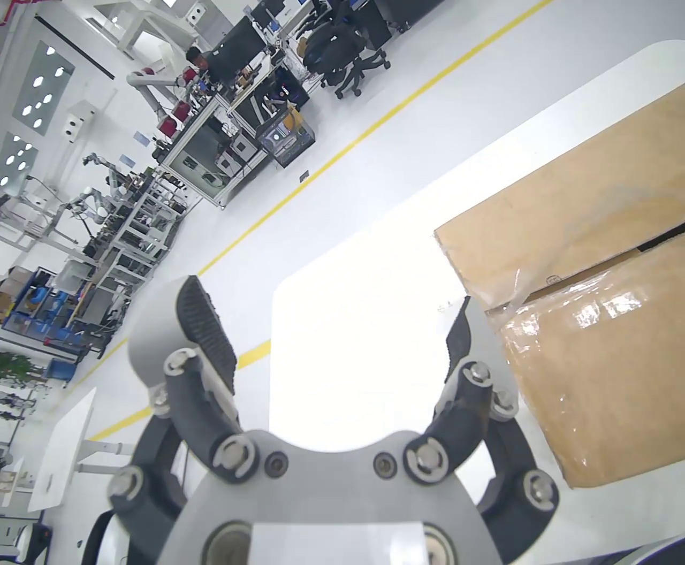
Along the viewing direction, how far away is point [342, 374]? 46.6 centimeters
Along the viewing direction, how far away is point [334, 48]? 243.5 centimeters
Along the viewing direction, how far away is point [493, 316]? 21.1 centimeters
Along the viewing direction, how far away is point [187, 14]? 467.3 centimeters
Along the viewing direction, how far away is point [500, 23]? 171.8 centimeters
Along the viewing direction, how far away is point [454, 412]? 7.9 centimeters
